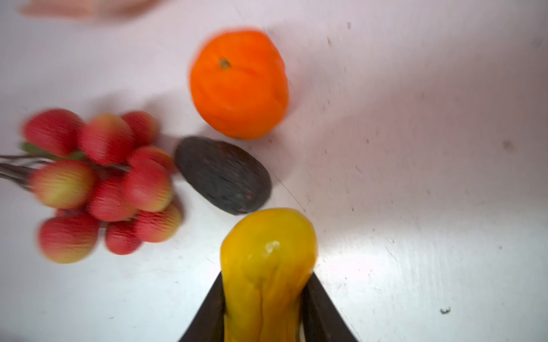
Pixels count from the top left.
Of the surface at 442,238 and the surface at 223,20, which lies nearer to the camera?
the surface at 442,238
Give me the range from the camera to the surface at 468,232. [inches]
5.7 inches
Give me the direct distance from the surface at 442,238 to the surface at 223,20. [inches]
10.5 inches
